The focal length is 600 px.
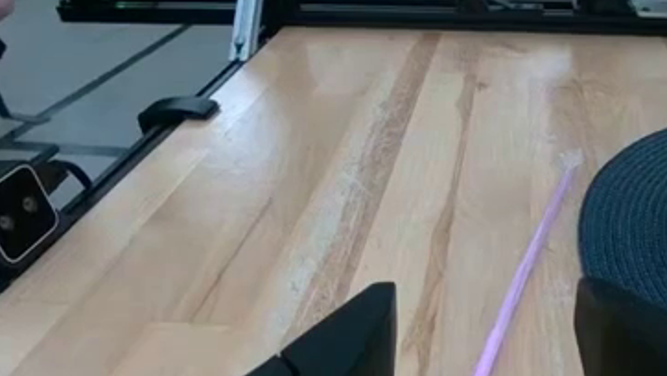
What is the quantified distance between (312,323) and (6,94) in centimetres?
286.1

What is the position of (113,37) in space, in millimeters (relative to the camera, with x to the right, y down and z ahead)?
(-1128, -782, 3319)

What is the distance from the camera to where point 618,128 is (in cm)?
43.0

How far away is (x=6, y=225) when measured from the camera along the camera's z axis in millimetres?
348

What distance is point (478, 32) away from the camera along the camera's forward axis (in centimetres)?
63.3

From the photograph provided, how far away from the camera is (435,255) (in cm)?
33.1

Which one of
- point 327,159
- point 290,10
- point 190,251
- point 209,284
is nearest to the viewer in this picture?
point 209,284

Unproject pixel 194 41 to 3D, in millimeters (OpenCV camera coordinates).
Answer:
(-699, -753, 3221)

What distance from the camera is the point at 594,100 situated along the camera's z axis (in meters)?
0.473

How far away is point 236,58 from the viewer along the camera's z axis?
24.25 inches

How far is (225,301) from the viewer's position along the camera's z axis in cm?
31.9

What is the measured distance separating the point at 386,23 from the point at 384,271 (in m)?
0.412

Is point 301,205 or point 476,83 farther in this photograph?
point 476,83

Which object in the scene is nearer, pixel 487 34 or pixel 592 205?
pixel 592 205

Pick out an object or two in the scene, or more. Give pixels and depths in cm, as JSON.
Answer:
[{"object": "straw", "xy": [481, 369], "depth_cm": 26.0}]

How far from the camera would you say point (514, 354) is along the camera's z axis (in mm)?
265

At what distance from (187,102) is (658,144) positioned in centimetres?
37.3

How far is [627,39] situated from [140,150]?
1.565ft
